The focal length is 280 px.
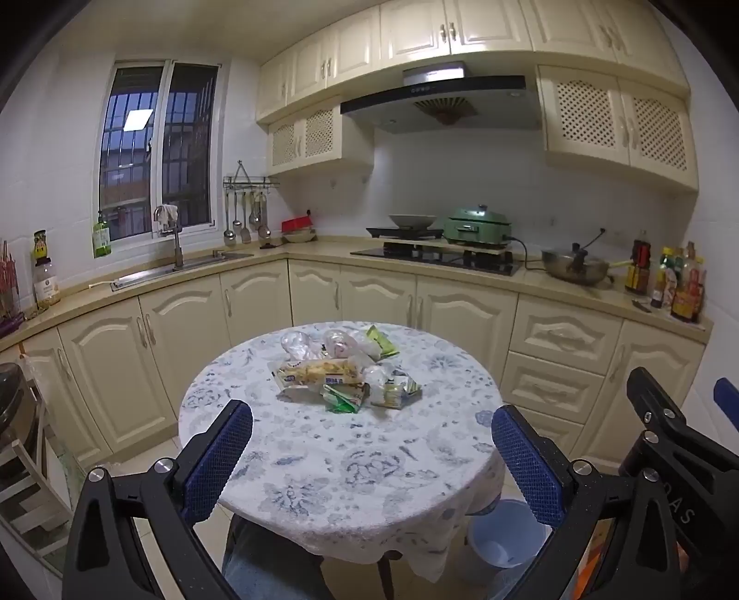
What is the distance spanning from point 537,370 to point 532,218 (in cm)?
79.5

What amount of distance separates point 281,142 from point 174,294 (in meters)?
1.34

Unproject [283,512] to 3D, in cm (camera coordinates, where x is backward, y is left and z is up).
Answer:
(-24.6, 9.1, -20.0)

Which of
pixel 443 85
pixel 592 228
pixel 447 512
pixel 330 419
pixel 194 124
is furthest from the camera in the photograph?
pixel 194 124

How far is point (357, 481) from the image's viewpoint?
11.63 inches

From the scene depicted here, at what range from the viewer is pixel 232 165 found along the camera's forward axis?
1.63 metres

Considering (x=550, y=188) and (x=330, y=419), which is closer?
(x=330, y=419)

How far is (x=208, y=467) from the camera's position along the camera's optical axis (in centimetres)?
7.2

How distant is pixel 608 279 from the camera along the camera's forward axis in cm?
103.8

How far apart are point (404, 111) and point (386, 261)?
2.668 ft

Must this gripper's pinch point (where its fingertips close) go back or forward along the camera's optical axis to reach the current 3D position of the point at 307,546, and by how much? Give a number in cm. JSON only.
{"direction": "forward", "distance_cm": 9.5}

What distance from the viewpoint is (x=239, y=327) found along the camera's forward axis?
1.40m

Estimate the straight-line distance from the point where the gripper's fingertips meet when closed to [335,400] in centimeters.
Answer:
31.0

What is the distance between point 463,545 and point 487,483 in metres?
0.47

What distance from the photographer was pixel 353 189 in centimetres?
182.7

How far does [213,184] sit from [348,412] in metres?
1.92

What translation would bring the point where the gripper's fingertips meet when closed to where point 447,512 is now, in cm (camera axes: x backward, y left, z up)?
(-13.7, -8.9, -18.1)

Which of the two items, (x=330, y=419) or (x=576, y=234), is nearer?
(x=330, y=419)

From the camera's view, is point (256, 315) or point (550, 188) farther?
point (256, 315)

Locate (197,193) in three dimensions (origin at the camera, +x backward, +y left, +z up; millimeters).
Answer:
(-1580, 1190, 902)

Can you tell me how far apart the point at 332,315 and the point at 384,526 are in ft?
4.17

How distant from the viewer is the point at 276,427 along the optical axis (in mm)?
383

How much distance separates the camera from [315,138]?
4.952ft

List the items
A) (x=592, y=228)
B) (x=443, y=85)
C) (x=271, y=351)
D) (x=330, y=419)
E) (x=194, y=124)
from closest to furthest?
(x=330, y=419) → (x=271, y=351) → (x=443, y=85) → (x=592, y=228) → (x=194, y=124)

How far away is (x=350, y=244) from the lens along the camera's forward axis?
67.91 inches

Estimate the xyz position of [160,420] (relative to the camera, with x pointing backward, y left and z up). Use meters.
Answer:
(-1.080, 1.035, -0.478)

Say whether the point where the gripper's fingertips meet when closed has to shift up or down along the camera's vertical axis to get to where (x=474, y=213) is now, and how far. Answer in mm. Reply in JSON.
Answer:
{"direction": "up", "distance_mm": 468}
